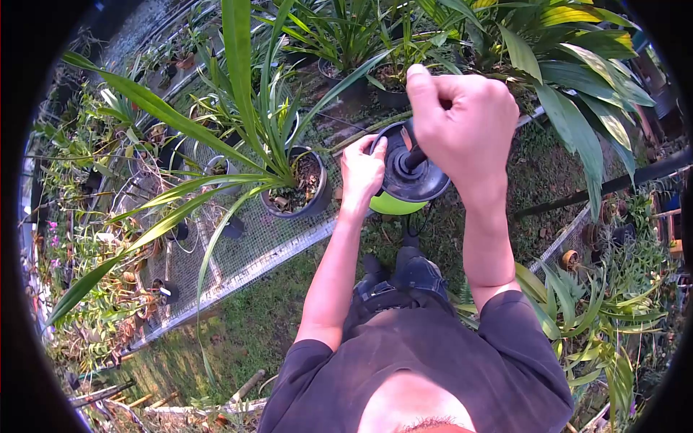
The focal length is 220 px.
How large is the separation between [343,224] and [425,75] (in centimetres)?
25.3

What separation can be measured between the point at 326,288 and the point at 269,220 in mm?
523

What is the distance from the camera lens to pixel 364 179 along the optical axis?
1.094ft

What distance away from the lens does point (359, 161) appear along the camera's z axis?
1.114 feet

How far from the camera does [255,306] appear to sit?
1.419 m

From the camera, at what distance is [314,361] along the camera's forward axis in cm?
26.7

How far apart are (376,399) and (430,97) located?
28.2 cm

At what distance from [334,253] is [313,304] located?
108 mm

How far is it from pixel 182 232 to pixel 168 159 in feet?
1.322

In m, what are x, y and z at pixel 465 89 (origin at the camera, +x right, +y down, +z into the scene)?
(0.073, -0.091, 0.119)

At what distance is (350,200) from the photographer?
0.341m

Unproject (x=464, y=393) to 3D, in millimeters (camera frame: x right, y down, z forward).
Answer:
(109, 179, 160)

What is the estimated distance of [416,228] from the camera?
1364 mm

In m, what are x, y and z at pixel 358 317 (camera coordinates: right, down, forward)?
(-0.002, 0.229, 0.496)

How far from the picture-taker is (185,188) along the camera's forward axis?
22.0 centimetres

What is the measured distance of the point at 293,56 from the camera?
0.795m

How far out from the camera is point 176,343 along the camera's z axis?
1.253m
